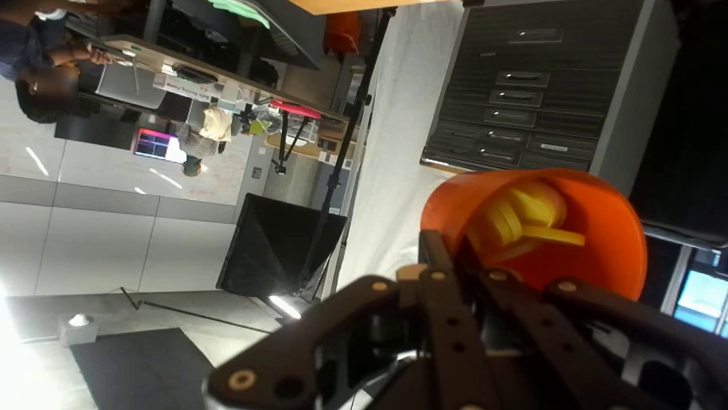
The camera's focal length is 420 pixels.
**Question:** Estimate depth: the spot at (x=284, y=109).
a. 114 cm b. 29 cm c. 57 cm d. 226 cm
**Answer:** d. 226 cm

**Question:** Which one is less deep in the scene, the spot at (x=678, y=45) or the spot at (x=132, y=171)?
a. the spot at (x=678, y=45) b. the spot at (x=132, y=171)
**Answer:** a. the spot at (x=678, y=45)

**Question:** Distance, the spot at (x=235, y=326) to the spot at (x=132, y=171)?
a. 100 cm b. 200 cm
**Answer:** b. 200 cm

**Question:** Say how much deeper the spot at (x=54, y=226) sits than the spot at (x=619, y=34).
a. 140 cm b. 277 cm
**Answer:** b. 277 cm

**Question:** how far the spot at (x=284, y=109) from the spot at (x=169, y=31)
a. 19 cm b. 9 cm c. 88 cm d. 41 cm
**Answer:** c. 88 cm

